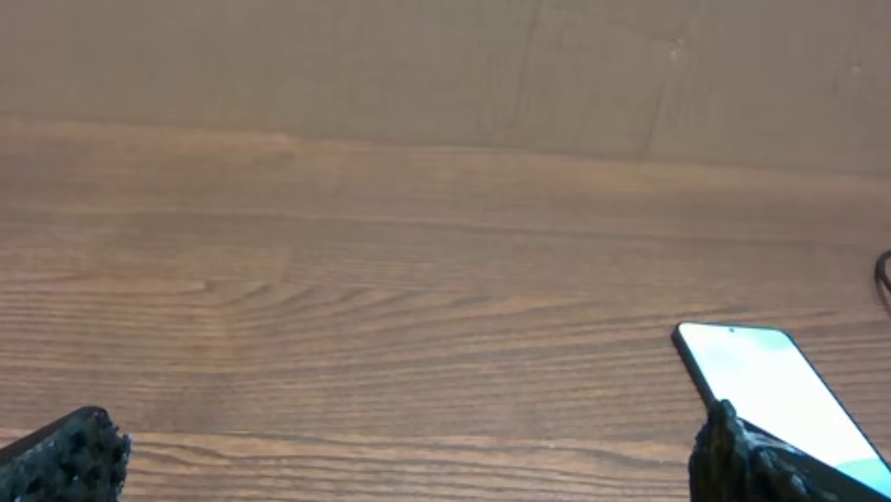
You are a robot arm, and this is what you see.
Question: The phone at (778, 394) is on the left or the right of the end effector?
Answer: right

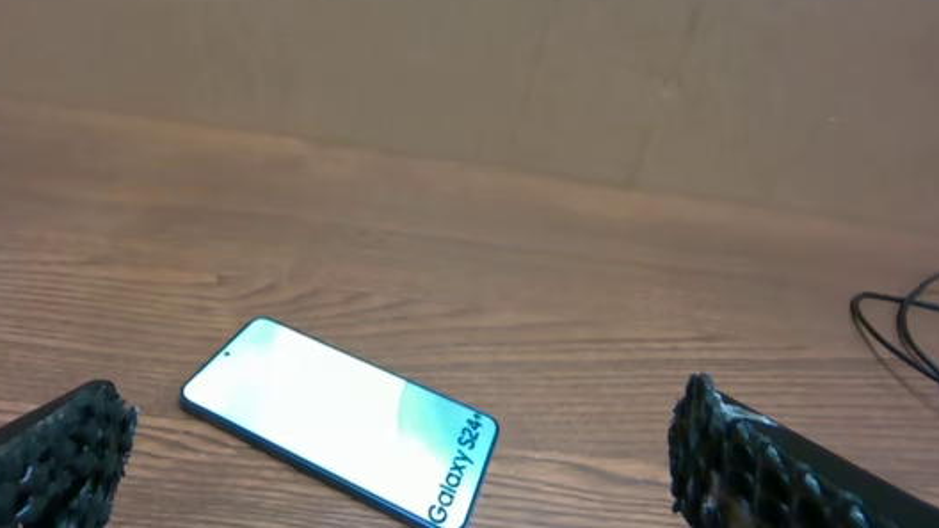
Question: The phone at (340, 420) is on the left or the right of the end effector?
Answer: left

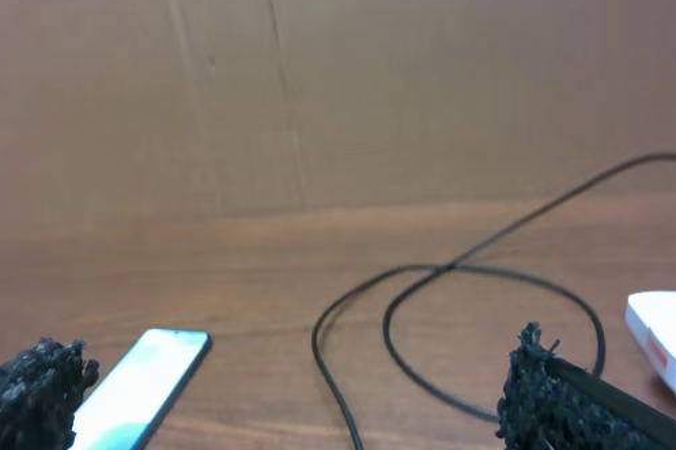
Question: The phone at (140, 374) is on the left or the right of the end effector?
Answer: left

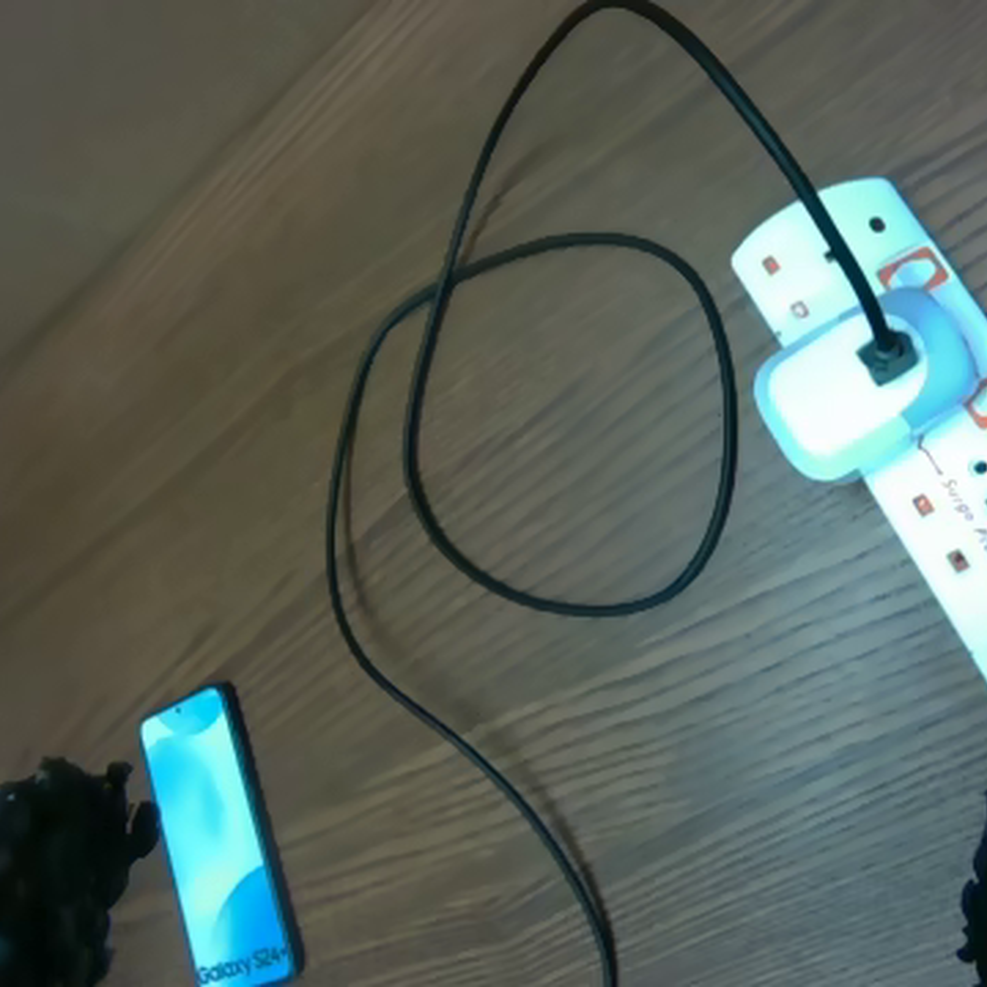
Question: The white adapter at (843, 385) is on the left or the right of the end effector?
Answer: right

